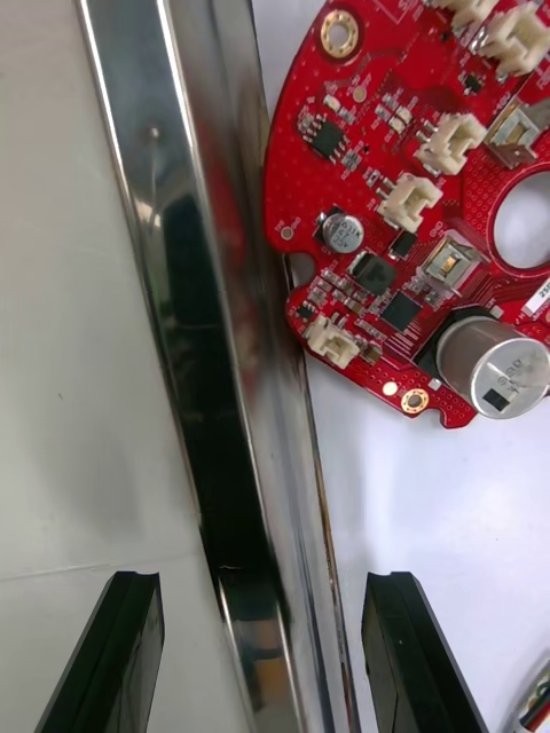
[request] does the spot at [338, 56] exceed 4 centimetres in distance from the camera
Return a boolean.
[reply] true
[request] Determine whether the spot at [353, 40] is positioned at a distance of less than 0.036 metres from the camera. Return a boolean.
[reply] false
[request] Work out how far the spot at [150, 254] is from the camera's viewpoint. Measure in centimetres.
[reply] Around 6.4 centimetres.
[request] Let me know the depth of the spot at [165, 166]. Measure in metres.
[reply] It's 0.060 metres away.
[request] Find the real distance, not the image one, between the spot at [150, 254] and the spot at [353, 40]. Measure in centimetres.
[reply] Roughly 4.8 centimetres.
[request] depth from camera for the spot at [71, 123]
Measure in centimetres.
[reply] Roughly 8.7 centimetres from the viewpoint.
